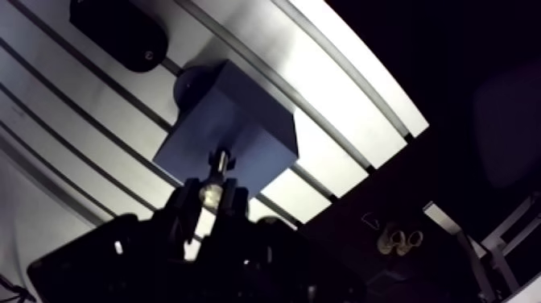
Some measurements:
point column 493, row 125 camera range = 73.0 cm
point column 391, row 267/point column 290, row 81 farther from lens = point column 391, row 267
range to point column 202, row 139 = 20.1 cm
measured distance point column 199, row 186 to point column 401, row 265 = 207.1 cm
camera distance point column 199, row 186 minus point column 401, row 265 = -169.9 cm
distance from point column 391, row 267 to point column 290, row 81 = 199.8 cm
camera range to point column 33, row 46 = 22.6 cm
